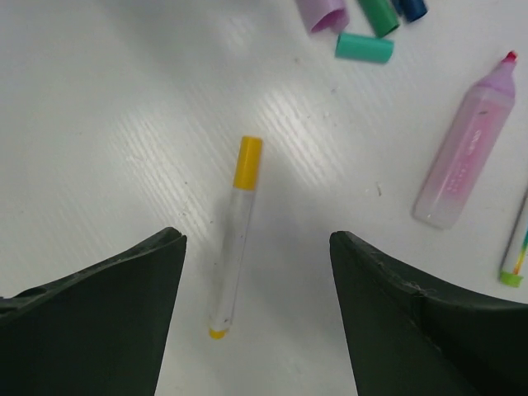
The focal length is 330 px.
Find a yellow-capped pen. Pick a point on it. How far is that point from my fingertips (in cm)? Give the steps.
Where the fingertips would meet: at (256, 236), depth ≈ 14.9 cm
Yellow-capped pen: at (233, 247), depth ≈ 19.6 cm
Forward = object depth - fingertip depth = 19.6 - 14.9 = 4.7 cm
Right of the fingertips ≈ -1.4 cm
Down from the fingertips ≈ 1.3 cm
Total distance = sqrt(forward^2 + right^2 + down^2) = sqrt(4.7^2 + (-1.4)^2 + 1.3^2) = 5.1 cm
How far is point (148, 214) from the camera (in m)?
0.199
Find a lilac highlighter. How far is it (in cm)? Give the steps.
Position in the image: (466, 153)
Edges: (429, 224), (512, 52)
Size in pixels = sqrt((512 - 429)^2 + (224 - 52)^2) = 191 px
Real size ≈ 10.3 cm
Distance from the camera = focal length * real size / size in pixels = 330 * 10.3 / 191 = 17.8 cm
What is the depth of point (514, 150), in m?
0.186
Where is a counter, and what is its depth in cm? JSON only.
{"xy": [99, 124], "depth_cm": 19.5}
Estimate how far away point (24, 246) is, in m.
0.204
